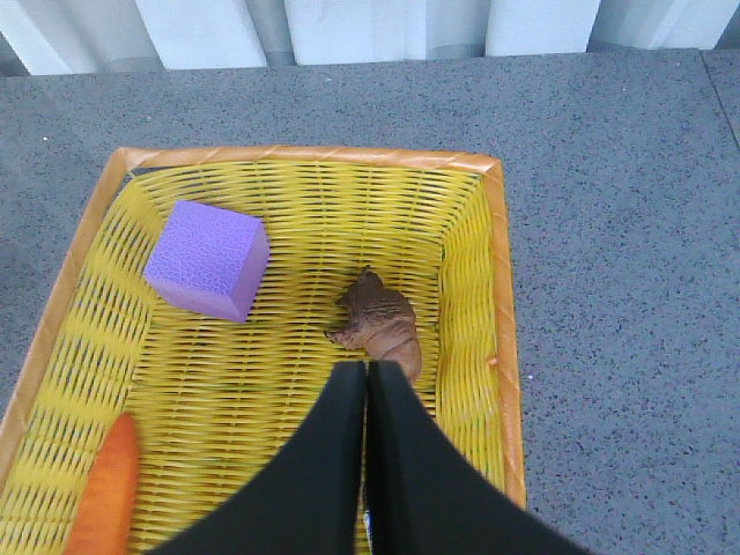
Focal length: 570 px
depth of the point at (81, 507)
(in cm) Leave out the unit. 33.9
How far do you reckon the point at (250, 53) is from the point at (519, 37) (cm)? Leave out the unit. 25.0
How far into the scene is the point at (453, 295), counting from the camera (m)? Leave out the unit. 0.405
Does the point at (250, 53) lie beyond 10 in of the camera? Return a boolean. True
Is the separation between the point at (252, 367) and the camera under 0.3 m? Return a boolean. False
